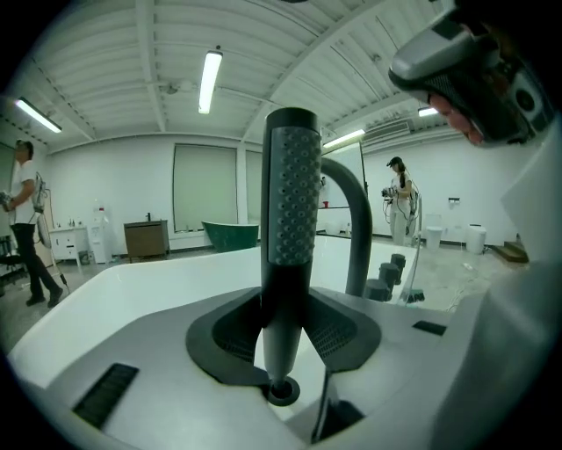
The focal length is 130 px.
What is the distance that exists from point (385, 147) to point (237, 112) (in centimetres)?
559.7

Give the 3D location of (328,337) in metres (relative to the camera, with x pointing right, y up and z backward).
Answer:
(0.032, -0.079, -0.071)

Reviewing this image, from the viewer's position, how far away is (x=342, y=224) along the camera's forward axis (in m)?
5.291

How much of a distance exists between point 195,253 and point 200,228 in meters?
1.000

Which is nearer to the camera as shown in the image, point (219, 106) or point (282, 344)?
point (282, 344)

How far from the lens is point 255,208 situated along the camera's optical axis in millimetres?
5217

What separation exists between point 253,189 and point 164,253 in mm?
3757

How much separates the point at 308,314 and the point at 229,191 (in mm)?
5101

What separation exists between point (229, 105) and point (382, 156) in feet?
19.321

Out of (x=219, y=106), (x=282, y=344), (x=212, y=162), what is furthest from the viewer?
(x=212, y=162)

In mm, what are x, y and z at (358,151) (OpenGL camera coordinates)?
(1538, 1413, -2249)

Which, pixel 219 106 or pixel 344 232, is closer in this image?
pixel 219 106

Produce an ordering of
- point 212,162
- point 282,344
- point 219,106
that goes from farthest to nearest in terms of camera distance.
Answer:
point 212,162 → point 219,106 → point 282,344

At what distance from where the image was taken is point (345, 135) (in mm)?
4189

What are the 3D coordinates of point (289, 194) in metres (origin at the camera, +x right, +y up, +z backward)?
(0.005, 0.016, -0.077)

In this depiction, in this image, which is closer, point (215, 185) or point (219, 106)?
point (219, 106)

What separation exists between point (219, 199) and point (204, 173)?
1085mm

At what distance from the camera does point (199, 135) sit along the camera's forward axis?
3802 millimetres

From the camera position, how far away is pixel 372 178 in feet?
15.890

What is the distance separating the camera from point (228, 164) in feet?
15.050

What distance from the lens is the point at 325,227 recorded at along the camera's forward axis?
19.341 feet

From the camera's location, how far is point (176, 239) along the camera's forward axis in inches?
136.28

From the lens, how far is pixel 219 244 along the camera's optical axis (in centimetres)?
347.0
